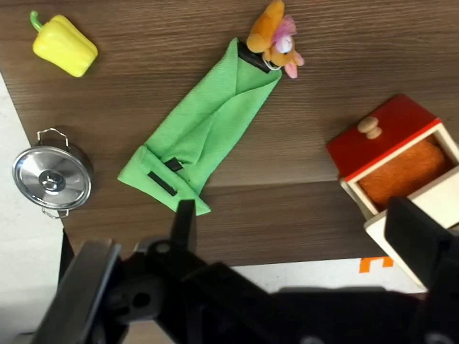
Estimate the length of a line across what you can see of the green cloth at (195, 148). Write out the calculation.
Real size ≈ 22.1 cm
Edges: (158, 200), (255, 67)
Apparent size = sqrt((255 - 158)^2 + (200 - 67)^2) = 165 px
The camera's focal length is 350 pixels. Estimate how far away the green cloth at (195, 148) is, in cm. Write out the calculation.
Depth = focal length * real size / apparent size = 350 * 22.1 / 165 = 46.9 cm
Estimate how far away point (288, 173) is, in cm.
50.5
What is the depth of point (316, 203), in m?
0.537
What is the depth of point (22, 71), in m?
0.413
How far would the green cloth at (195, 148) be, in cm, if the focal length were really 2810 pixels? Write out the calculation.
Depth = focal length * real size / apparent size = 2810 * 22.1 / 165 = 376.4 cm
